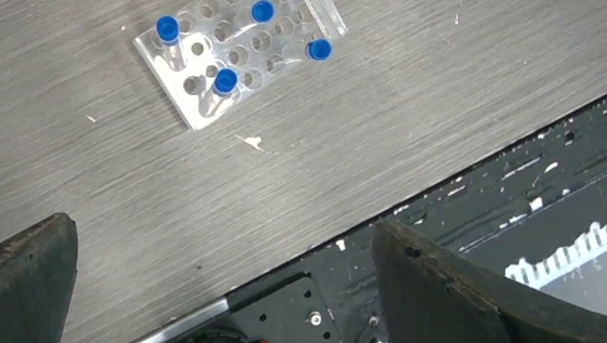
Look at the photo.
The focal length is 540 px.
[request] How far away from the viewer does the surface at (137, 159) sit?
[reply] It's roughly 0.391 m from the lens.
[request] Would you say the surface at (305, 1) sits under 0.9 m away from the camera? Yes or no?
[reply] yes
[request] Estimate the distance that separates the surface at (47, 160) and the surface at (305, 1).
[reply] Looks like 0.217 m.
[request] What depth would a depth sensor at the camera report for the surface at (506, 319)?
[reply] Looks like 0.082 m.
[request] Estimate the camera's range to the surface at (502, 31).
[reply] The surface at (502, 31) sits about 0.461 m away.
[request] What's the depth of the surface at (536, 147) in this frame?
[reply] That's 0.486 m.
